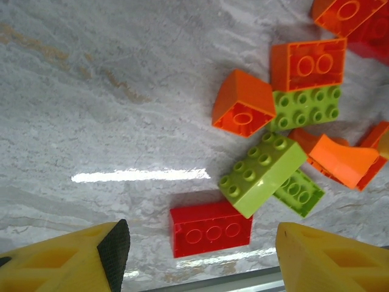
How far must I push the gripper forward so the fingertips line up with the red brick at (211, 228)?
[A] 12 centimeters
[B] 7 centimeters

B

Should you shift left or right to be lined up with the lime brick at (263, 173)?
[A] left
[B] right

B

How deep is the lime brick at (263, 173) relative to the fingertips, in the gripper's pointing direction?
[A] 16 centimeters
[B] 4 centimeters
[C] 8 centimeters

C

